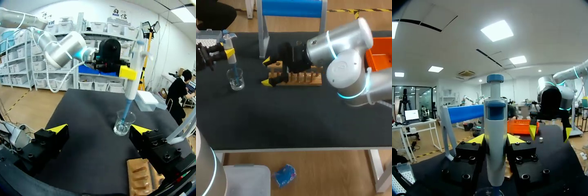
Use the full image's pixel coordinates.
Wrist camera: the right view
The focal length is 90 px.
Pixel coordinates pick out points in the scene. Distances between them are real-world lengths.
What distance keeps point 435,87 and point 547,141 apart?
5.798m

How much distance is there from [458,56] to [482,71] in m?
1.836

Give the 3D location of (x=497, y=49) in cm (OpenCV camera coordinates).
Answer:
(21.6, -152.2, 241.3)

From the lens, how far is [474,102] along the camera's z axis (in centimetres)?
312.8

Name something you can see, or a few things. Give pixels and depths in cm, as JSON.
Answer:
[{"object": "pipette", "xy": [495, 139], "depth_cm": 8.4}]

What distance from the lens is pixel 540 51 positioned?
7.478ft

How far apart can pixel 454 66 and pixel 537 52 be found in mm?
3254

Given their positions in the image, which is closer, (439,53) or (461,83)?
(439,53)

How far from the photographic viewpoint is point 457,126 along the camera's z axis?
3.433 m

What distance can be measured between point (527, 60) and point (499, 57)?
123.1 centimetres

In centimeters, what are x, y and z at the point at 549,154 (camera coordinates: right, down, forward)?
(29.2, 28.0, 28.6)

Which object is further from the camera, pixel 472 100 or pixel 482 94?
pixel 482 94

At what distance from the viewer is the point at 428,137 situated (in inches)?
83.73

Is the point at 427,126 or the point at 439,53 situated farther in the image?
the point at 427,126

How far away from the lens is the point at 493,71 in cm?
439.7

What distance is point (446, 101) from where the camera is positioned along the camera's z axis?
14.844ft

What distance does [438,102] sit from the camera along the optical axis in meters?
4.334

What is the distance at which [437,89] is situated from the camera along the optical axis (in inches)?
171.67
